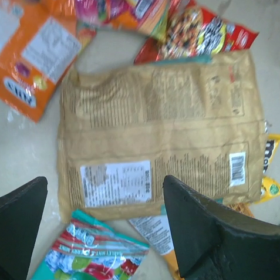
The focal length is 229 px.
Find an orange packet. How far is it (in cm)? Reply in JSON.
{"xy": [14, 44], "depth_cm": 25.5}
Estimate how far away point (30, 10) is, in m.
0.258
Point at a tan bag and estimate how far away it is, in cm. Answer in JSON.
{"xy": [161, 135], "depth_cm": 29.4}
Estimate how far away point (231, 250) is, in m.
0.064
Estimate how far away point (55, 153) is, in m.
0.308
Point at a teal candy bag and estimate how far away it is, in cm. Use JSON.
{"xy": [91, 255], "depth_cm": 30.0}
